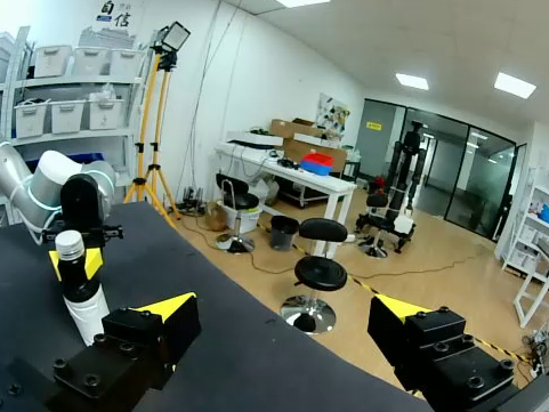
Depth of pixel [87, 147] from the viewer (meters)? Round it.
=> 1.65 m
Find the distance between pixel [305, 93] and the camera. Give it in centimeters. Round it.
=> 342 cm
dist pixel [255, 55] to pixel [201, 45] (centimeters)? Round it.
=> 76 cm
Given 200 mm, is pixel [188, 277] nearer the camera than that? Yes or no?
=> no
